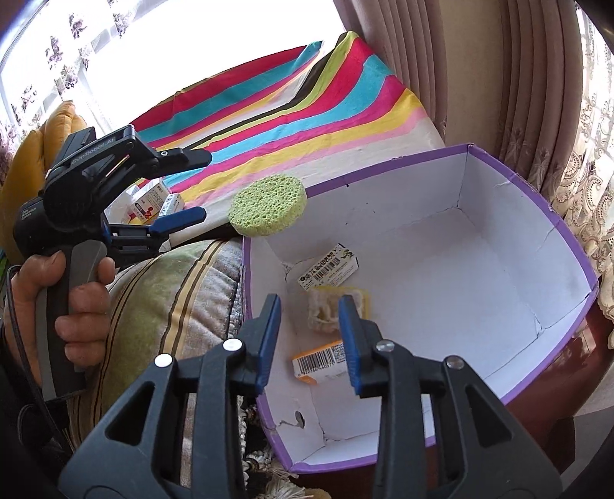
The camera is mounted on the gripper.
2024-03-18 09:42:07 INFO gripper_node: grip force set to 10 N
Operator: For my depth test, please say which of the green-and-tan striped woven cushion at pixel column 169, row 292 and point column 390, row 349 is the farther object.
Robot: The green-and-tan striped woven cushion at pixel column 169, row 292
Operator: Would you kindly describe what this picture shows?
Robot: A hand holds a black gripper with a green sponge over a white bin with purple edges that has a few small packages inside, with striped fabrics and curtains around it.
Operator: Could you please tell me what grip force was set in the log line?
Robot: 10 N
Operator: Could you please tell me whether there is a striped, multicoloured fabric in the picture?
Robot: Yes, a brightly striped fabric is spread out in the background.
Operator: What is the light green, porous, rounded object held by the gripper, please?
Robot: A green sponge.
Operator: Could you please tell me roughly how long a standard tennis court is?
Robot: A standard tennis court is about 23.8 metres (78 feet) long.
